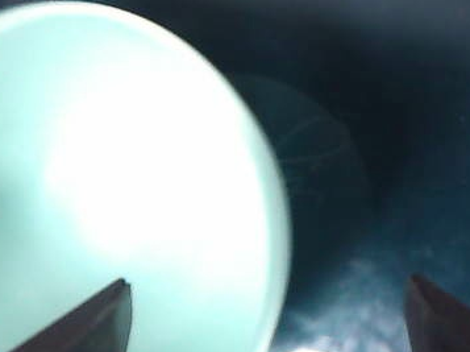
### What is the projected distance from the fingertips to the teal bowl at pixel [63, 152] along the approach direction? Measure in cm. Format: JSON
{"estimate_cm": 7.4}

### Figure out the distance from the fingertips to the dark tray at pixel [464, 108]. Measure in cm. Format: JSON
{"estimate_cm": 8.4}

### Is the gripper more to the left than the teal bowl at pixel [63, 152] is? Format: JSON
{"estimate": false}

